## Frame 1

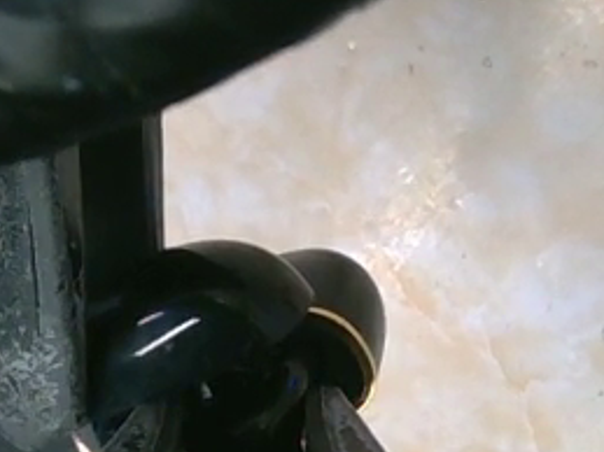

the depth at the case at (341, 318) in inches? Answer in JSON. {"answer_in": 5.9}
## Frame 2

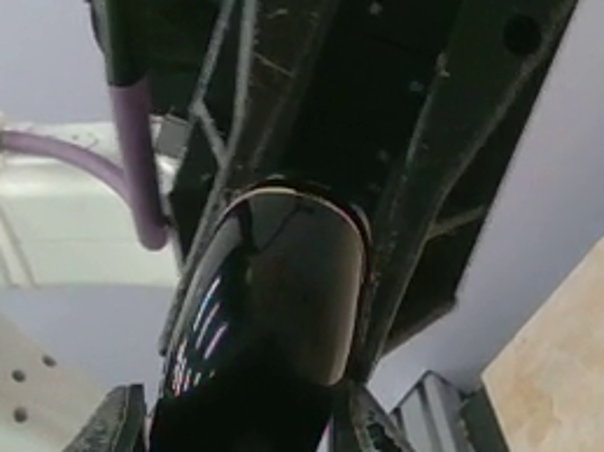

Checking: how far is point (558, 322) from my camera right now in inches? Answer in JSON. {"answer_in": 27.9}
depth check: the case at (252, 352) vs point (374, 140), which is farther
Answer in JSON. {"answer": "point (374, 140)"}
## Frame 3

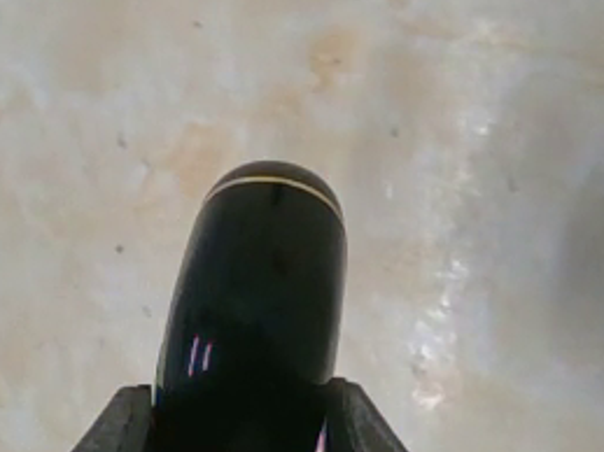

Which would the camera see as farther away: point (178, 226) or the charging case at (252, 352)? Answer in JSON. {"answer": "point (178, 226)"}
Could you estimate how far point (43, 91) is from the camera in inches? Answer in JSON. {"answer_in": 11.4}
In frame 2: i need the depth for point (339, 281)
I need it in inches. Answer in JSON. {"answer_in": 5.1}
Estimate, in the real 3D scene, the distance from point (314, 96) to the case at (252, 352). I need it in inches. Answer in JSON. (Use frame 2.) {"answer_in": 3.1}
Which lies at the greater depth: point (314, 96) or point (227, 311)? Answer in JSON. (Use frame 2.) {"answer": "point (314, 96)"}
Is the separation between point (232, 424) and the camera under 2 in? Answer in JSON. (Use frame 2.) {"answer": false}
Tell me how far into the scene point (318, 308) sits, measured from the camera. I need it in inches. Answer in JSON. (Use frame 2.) {"answer_in": 5.0}
